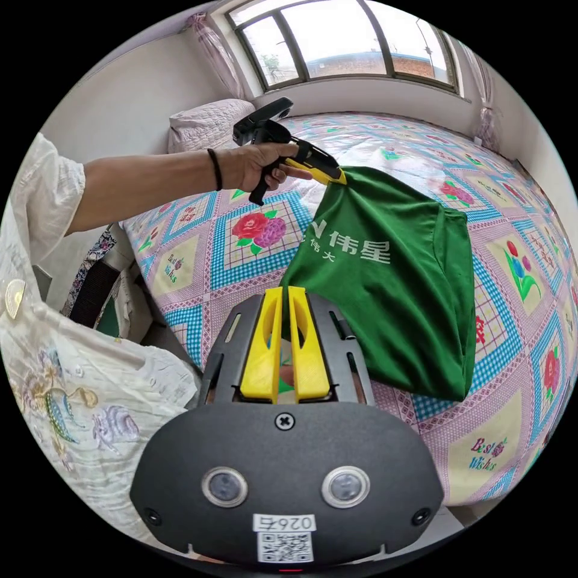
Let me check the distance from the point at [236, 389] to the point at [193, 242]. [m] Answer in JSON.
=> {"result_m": 0.528}
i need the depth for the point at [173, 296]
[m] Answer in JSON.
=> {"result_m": 0.380}
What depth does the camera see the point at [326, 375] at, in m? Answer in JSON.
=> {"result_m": 0.065}
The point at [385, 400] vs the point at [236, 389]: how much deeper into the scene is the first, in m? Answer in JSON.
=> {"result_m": 0.121}
